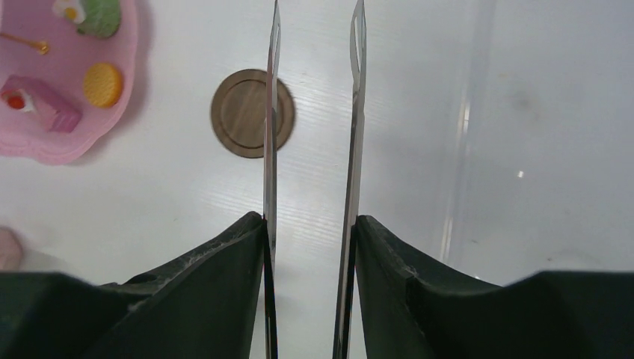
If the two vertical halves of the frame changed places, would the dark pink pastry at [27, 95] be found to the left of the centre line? no
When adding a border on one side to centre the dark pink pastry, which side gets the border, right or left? left
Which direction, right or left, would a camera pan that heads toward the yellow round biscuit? left
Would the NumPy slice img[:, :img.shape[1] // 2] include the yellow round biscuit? yes
